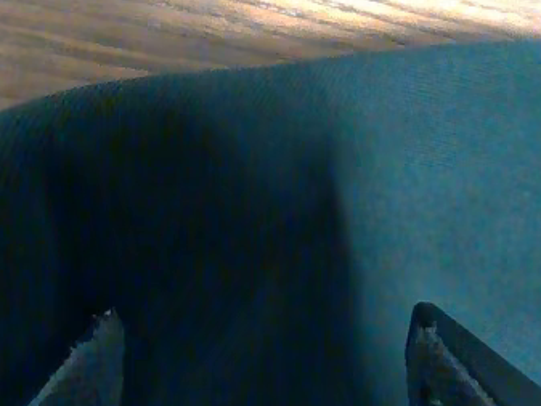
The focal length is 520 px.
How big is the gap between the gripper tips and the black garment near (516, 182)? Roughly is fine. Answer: Roughly 10 cm.
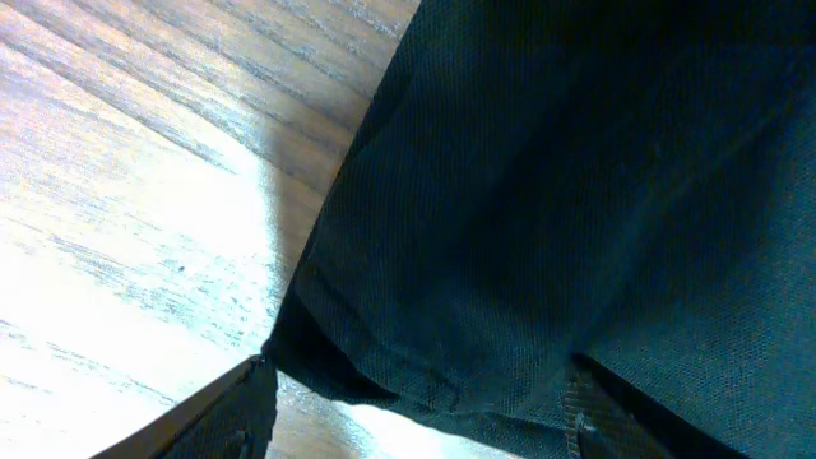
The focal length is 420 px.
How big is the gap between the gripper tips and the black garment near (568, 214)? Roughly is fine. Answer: Roughly 5 cm.
